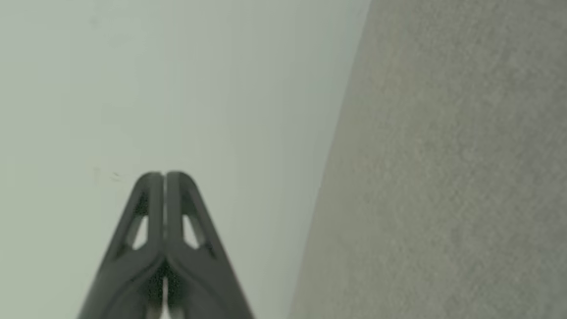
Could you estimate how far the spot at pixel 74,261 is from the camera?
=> approx. 79.2 centimeters
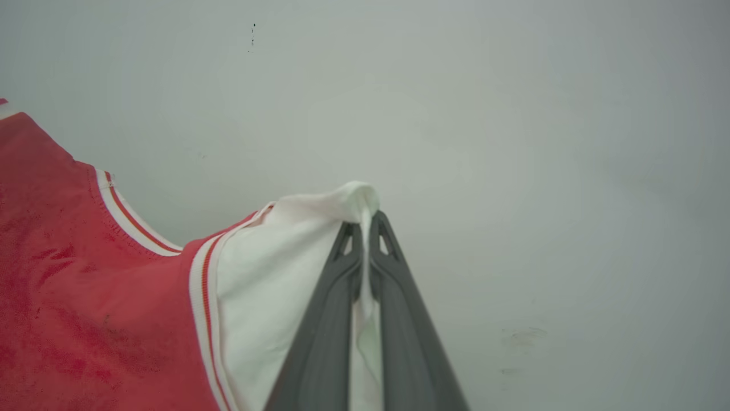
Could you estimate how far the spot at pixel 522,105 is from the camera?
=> approx. 40.5 centimeters
